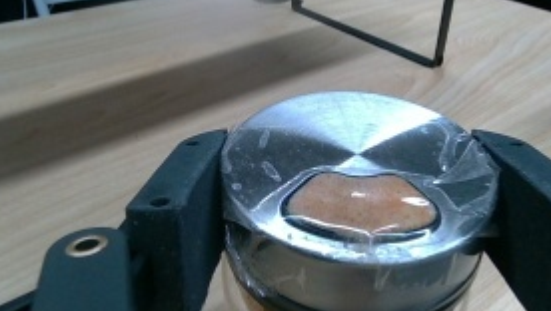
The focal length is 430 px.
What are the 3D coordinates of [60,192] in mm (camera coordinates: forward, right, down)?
(279, -132, 23)

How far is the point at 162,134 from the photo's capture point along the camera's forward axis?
0.327 meters

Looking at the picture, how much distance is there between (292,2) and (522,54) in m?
0.269

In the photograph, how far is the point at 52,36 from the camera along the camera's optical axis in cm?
45.6

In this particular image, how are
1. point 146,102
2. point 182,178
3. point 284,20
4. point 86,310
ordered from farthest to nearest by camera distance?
1. point 284,20
2. point 146,102
3. point 182,178
4. point 86,310

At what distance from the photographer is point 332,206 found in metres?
0.079

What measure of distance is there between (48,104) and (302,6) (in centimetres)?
30.5

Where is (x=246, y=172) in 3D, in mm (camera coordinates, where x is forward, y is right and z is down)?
(89, -6, 3)

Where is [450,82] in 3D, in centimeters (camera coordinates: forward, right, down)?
(38.1, 15.9, -6.6)

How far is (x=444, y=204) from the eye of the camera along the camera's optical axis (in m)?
0.079

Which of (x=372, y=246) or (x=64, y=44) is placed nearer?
(x=372, y=246)

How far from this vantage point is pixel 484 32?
471 mm

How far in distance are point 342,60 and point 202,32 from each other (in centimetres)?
15.9

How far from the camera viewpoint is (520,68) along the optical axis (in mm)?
403

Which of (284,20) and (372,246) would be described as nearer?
(372,246)

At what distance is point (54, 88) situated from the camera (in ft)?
1.234

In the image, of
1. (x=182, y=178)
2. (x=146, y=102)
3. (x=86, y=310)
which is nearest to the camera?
(x=86, y=310)

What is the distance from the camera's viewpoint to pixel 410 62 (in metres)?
0.414

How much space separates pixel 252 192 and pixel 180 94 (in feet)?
0.997

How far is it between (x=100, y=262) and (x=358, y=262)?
0.039 metres

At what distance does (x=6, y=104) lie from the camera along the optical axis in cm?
35.6

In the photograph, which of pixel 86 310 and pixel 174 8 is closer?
pixel 86 310

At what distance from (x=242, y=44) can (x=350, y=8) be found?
0.168 meters
